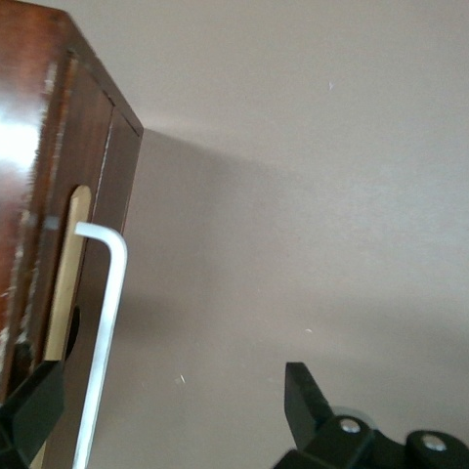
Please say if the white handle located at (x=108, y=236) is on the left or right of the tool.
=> Left
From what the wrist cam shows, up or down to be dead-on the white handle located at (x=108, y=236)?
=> Up
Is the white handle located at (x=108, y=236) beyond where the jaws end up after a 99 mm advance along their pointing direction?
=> No
